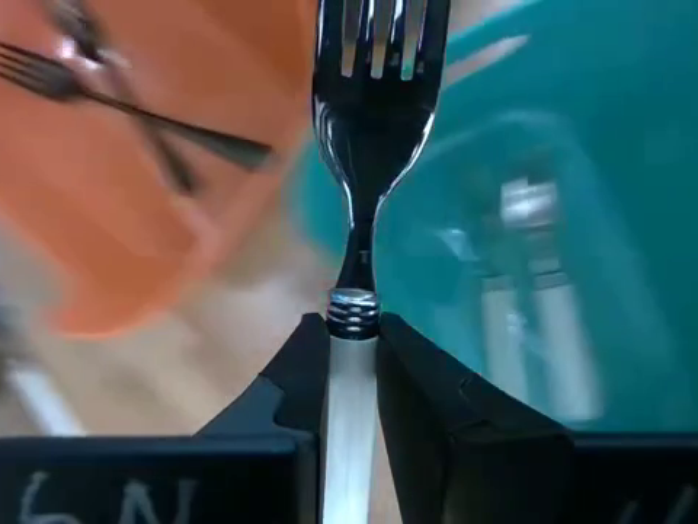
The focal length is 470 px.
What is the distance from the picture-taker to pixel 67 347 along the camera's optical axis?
322 mm

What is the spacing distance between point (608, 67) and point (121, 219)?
1.010 ft

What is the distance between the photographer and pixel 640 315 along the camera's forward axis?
299 millimetres

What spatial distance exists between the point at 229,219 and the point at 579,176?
221 mm

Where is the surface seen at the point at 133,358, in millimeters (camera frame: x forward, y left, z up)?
(320, 150, -67)

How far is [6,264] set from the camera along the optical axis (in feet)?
1.051

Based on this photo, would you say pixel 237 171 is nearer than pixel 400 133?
No

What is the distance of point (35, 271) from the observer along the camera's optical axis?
31.9 centimetres

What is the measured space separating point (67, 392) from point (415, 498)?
1.071 ft

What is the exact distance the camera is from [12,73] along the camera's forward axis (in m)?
0.309

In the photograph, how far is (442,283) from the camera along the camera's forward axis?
30.5cm

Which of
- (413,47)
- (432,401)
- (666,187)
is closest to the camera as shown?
(432,401)

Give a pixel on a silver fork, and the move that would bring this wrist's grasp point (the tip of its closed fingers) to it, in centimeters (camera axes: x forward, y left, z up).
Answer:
[374, 139], offset (-0.6, -0.2, 4.5)

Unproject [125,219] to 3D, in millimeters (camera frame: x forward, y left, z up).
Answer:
(311, 151, 29)

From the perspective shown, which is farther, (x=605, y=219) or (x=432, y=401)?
(x=605, y=219)

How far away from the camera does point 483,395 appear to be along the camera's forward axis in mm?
71

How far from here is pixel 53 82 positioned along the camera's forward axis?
30.6cm

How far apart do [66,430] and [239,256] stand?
178 millimetres
